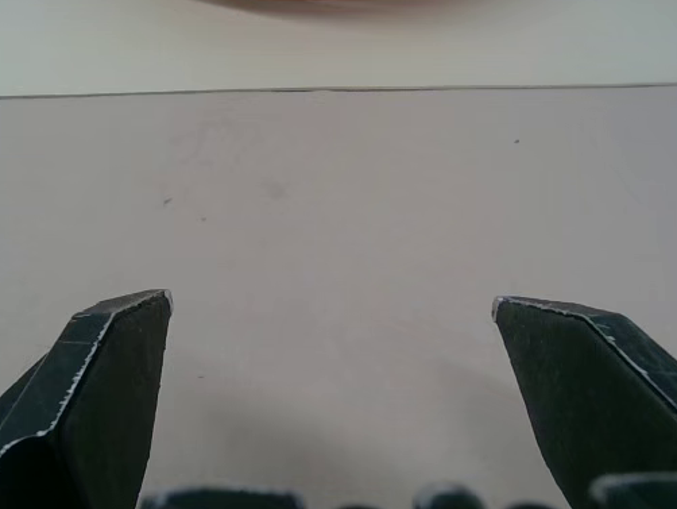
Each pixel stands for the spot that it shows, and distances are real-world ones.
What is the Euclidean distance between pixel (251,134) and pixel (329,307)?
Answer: 8.4 cm
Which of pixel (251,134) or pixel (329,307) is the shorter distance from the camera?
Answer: pixel (329,307)
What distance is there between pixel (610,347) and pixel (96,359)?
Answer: 6.7 cm
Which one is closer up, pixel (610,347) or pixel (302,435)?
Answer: pixel (610,347)
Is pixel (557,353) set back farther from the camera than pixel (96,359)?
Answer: yes
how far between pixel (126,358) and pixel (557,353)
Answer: 6.5 cm
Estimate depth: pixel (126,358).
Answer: 7.3 cm
